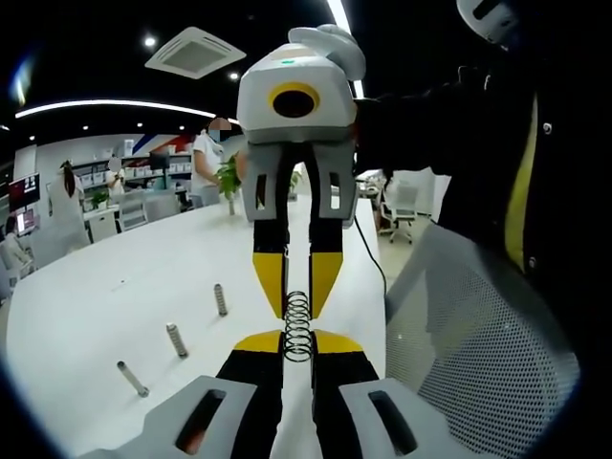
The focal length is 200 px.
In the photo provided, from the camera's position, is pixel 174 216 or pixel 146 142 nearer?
pixel 174 216

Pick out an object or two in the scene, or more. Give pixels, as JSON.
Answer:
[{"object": "spring", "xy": [298, 326]}]

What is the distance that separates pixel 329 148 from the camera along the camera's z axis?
0.444ft

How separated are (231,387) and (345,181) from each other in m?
0.13

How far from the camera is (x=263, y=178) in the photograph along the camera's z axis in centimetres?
13.7

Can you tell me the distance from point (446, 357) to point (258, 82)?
29.5cm

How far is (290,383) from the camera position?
0.634 feet

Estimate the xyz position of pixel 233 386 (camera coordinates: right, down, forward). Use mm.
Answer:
(-22, 49, 51)

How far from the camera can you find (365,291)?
0.39 m

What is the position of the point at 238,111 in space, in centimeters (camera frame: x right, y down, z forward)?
(-3.9, -7.9, 10.3)

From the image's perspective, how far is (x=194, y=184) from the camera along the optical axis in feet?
4.69

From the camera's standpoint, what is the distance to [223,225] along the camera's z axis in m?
0.89

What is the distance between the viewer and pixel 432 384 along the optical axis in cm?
14.5

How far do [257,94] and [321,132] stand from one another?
53 millimetres

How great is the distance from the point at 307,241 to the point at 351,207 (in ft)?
1.80

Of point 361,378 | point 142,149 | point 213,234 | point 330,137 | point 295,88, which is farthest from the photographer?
point 142,149

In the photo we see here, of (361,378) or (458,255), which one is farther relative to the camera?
(458,255)

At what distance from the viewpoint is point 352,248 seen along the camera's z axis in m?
0.62
